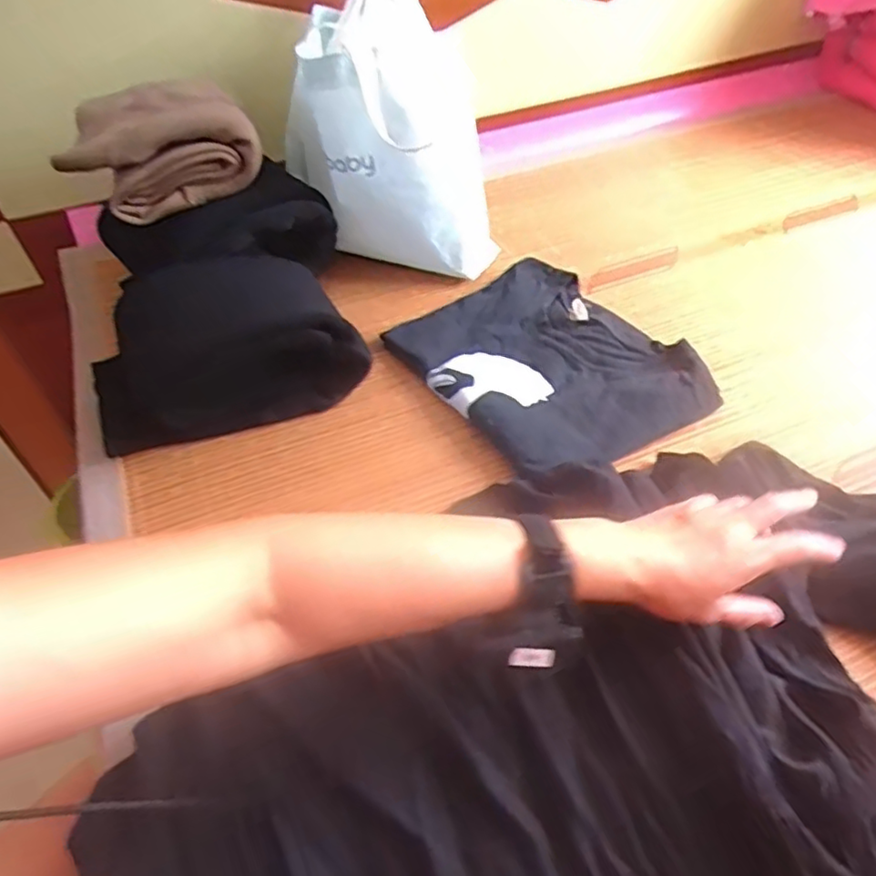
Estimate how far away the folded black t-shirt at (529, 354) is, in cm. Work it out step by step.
Endpoints: (381, 336), (720, 405)
Actual span ≈ 38.8 cm
Apparent span = sqrt((720 - 381)^2 + (405 - 336)^2) = 346 px
Focal length ≈ 640 px
Depth = focal length * actual span / apparent span = 640 * 38.8 / 346 = 71.8 cm
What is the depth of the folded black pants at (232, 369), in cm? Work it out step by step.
Endpoints: (95, 390), (360, 335)
Actual span ≈ 29.0 cm
Apparent span = sqrt((360 - 95)^2 + (390 - 335)^2) = 271 px
Depth = focal length * actual span / apparent span = 640 * 29.0 / 271 = 68.5 cm
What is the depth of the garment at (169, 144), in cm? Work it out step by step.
Endpoints: (50, 158), (263, 158)
Actual span ≈ 23.5 cm
Apparent span = 263 - 50 = 213 px
Depth = focal length * actual span / apparent span = 640 * 23.5 / 213 = 70.6 cm
